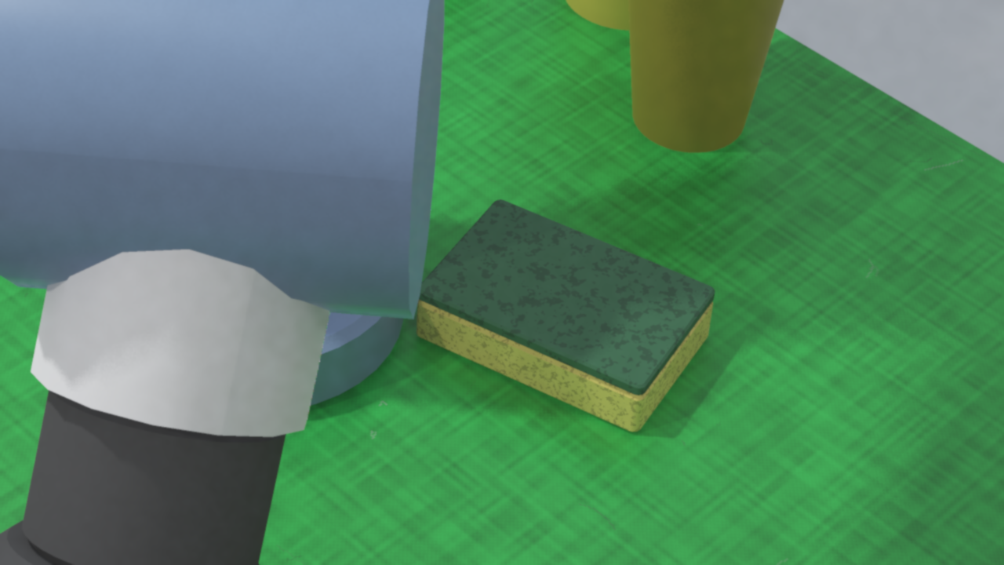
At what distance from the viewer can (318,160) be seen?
0.477 m

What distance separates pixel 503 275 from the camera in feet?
2.878

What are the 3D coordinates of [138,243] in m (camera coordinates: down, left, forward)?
(-0.009, 0.083, 0.490)

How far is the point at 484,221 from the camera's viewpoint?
35.45 inches

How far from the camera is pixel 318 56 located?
478 mm

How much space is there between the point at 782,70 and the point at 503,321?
0.813 ft

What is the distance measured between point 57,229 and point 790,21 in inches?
69.04

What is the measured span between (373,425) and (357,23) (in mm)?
389

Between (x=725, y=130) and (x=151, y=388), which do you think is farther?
(x=725, y=130)

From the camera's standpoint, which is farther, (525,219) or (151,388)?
(525,219)

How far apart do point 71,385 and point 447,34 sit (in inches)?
22.04

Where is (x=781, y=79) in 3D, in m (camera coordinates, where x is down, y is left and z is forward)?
(-0.097, -0.134, 1.025)

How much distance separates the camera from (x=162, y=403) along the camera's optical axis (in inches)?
19.52

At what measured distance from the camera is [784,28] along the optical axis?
7.116ft

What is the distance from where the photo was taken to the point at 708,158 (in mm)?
980

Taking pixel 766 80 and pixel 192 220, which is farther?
pixel 766 80

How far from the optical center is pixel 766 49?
95.6 cm
